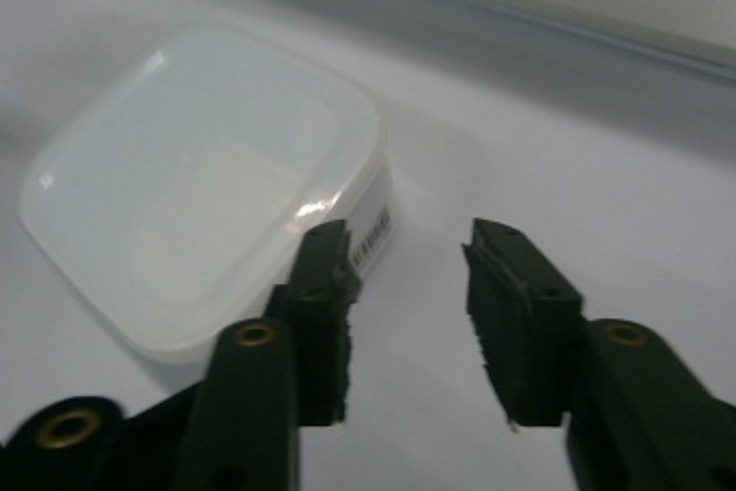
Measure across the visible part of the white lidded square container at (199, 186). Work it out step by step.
Real size ≈ 11.2 cm
Edges: (92, 308), (346, 82)
Size in pixels = √((346 - 92)² + (308 - 82)²) = 340 px
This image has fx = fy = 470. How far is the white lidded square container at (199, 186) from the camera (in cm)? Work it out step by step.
Distance from the camera = focal length · real size / size in pixels = 470 · 11.2 / 340 = 15.5 cm
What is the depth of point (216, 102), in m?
0.177
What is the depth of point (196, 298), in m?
0.140
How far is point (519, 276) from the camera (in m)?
0.079
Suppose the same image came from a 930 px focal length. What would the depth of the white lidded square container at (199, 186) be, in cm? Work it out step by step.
Distance from the camera = focal length · real size / size in pixels = 930 · 11.2 / 340 = 30.6 cm
